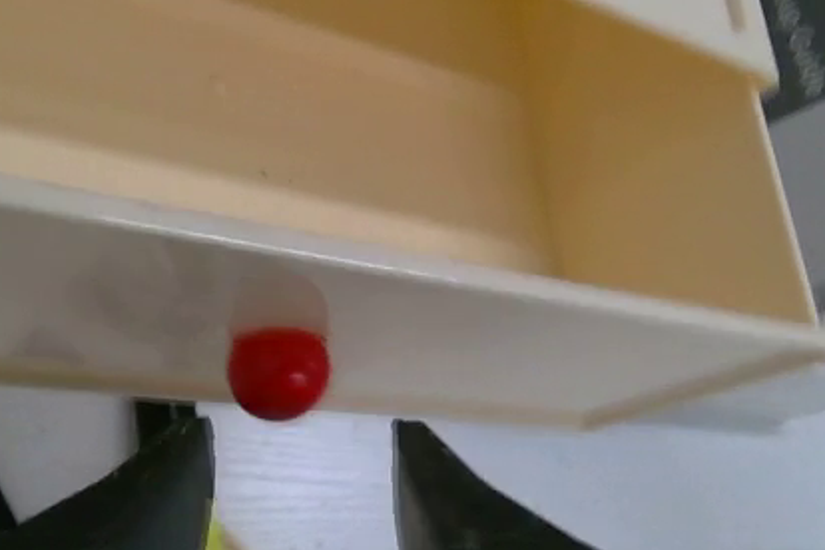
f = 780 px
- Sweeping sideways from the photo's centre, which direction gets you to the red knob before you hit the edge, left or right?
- Left.
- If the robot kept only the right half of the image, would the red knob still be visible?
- No.
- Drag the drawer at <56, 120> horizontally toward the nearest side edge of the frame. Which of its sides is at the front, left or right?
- Left.
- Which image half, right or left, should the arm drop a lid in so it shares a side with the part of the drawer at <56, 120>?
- Left.
